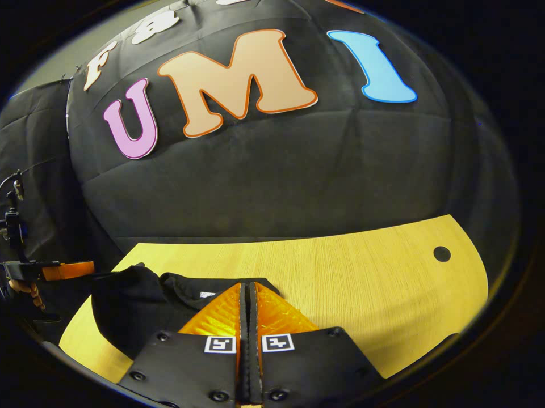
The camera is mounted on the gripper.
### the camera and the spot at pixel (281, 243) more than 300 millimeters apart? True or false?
True

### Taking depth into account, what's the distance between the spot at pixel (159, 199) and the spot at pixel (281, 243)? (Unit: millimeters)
Roughly 438 millimeters in a straight line.

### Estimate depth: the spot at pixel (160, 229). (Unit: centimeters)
Somewhere near 61.7 centimeters.

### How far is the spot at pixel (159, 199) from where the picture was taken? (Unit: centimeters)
55.5 centimeters from the camera.

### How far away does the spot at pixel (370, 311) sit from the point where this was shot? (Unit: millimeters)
Around 241 millimeters.

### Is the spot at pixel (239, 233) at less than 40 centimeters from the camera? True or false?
False

